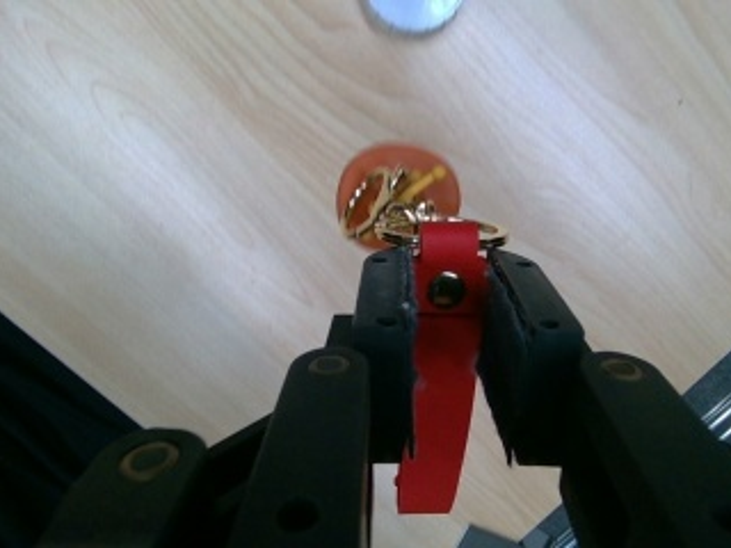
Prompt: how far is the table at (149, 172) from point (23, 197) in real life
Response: 7 centimetres

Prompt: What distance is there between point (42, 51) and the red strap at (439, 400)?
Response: 31 centimetres

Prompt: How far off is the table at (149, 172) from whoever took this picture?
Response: 30 centimetres

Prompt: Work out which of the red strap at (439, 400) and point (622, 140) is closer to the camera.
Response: the red strap at (439, 400)

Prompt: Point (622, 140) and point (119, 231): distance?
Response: 31 centimetres

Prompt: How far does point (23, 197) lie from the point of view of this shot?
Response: 30 centimetres

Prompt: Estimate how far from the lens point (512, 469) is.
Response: 35 centimetres

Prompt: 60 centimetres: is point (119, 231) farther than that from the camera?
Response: nope

